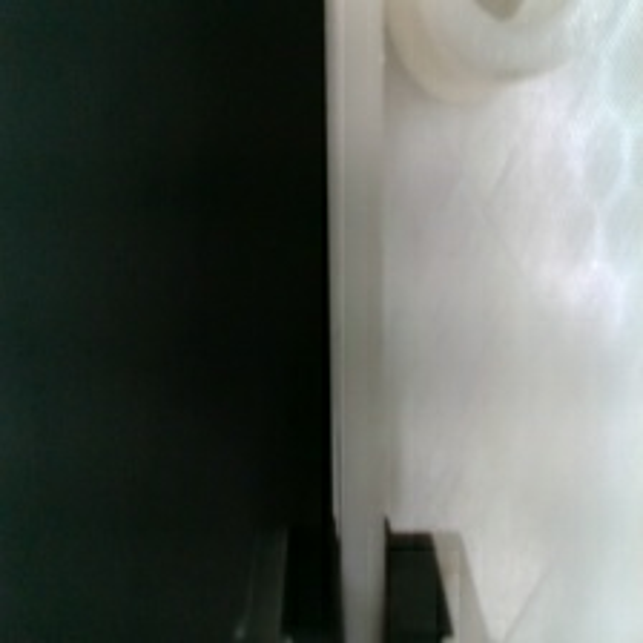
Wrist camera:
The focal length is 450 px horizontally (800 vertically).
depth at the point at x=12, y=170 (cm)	11.1
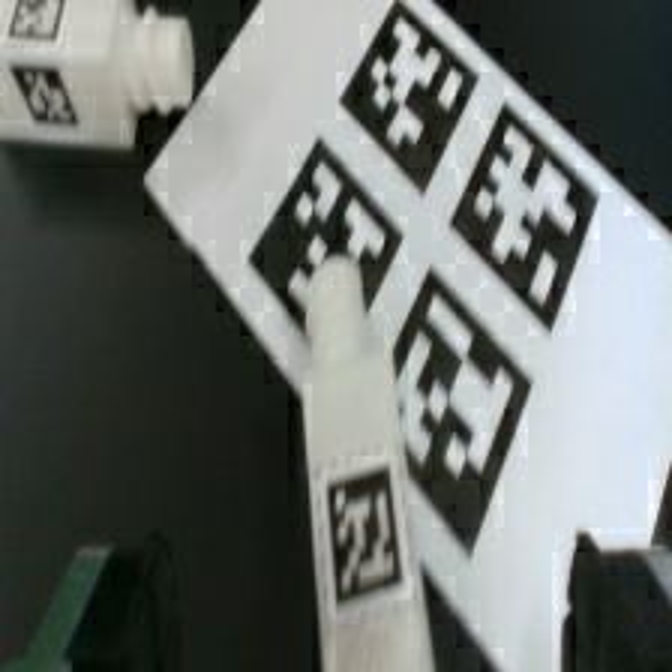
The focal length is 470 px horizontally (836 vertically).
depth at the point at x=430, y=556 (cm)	16.9
